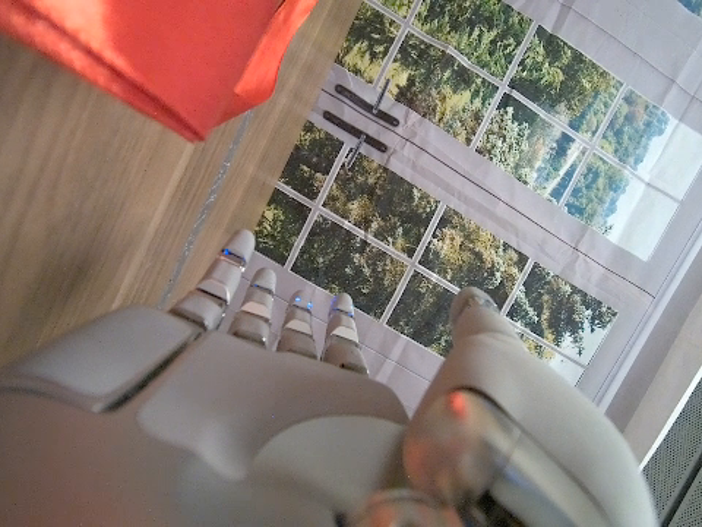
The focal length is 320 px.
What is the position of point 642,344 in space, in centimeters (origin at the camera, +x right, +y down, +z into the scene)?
(57.8, 14.9, 63.9)

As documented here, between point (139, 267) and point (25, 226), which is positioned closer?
point (25, 226)

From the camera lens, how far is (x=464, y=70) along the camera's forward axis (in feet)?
1.93

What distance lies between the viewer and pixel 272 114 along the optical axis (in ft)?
1.28

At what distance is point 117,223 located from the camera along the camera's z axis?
20.2 centimetres

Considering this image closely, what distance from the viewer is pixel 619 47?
1.963 feet

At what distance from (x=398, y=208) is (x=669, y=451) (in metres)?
1.31

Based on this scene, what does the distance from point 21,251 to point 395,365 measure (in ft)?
1.81

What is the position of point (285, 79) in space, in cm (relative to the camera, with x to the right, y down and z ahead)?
(-7.5, -19.5, 38.3)

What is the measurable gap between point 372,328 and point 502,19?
0.56m

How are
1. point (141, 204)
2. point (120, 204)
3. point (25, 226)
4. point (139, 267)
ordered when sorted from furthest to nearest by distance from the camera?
point (139, 267) > point (141, 204) > point (120, 204) > point (25, 226)

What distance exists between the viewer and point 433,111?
23.09 inches

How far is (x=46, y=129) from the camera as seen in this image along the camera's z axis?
131 millimetres

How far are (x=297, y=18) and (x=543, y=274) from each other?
566mm

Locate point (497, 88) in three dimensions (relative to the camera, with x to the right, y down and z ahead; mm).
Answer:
(264, -288, 592)

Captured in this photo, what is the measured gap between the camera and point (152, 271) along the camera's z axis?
0.28m

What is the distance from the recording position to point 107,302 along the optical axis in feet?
0.76

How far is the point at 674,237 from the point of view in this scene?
24.60 inches

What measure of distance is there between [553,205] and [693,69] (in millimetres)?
337

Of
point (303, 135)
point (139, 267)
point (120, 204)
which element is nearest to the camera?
point (120, 204)

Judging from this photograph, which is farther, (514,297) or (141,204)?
(514,297)

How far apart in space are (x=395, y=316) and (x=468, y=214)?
0.22m
